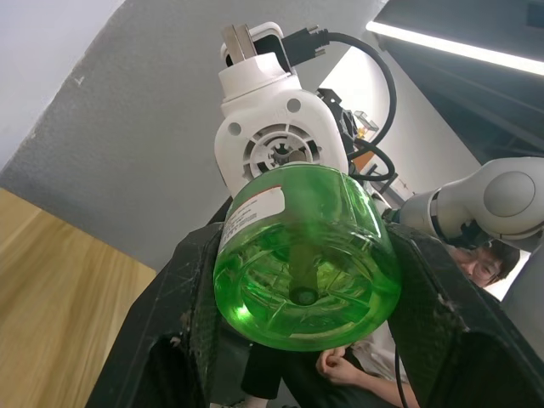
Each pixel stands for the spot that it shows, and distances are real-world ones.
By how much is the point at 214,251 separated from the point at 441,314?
0.165 ft

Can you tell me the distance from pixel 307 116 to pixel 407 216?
0.843 feet

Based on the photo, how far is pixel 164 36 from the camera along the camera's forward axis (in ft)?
1.97

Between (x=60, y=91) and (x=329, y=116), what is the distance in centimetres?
58.1

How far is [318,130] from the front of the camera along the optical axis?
145mm

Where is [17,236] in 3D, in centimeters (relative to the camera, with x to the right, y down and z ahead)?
(-29.8, 4.3, 39.8)

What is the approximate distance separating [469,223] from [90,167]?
62.5 cm

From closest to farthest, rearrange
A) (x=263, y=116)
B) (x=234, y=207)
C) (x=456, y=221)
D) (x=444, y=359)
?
(x=444, y=359), (x=234, y=207), (x=263, y=116), (x=456, y=221)

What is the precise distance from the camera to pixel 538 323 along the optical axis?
212 millimetres

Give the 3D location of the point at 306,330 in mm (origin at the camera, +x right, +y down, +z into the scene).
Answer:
(9, 33, 86)

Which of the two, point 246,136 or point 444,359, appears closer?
point 444,359

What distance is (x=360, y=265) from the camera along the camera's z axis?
2.91 inches

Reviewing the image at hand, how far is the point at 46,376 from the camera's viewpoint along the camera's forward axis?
0.28m

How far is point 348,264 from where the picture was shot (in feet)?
0.24

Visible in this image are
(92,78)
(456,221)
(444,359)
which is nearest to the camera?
(444,359)

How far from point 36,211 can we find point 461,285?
53.8 cm

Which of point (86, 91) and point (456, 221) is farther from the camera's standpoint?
point (86, 91)

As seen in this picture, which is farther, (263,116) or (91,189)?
(91,189)

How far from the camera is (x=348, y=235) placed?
0.07 metres

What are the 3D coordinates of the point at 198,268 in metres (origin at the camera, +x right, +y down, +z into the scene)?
(-0.015, 0.014, 0.072)

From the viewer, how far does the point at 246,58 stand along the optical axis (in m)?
0.15

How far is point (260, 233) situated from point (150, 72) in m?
0.63

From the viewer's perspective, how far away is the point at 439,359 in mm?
63
